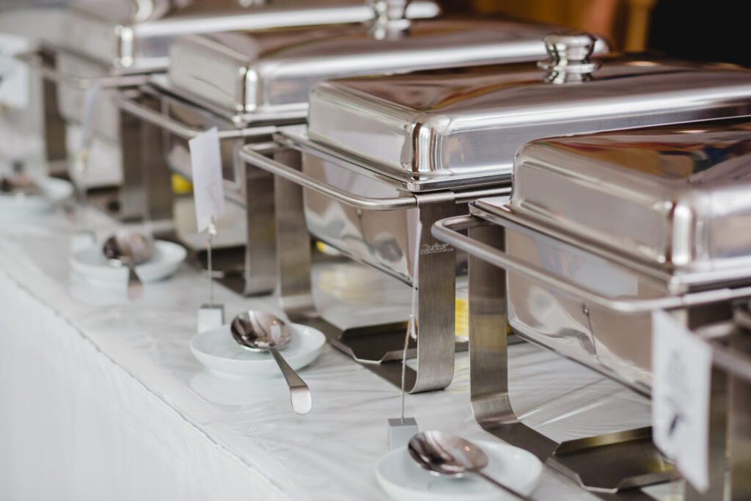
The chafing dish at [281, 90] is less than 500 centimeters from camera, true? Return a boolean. true
